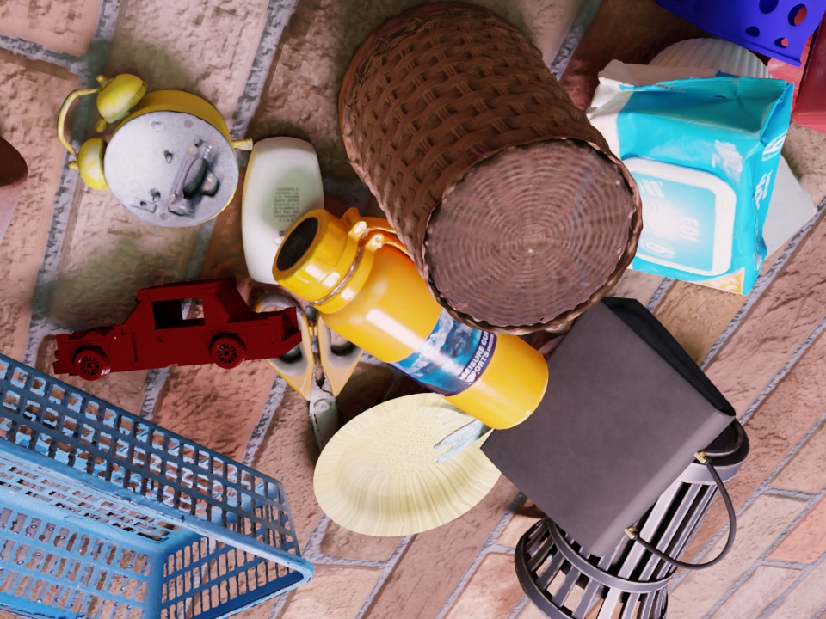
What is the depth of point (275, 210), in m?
0.565
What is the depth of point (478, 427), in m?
0.699
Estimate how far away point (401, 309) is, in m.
0.562
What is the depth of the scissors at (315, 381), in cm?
69.3
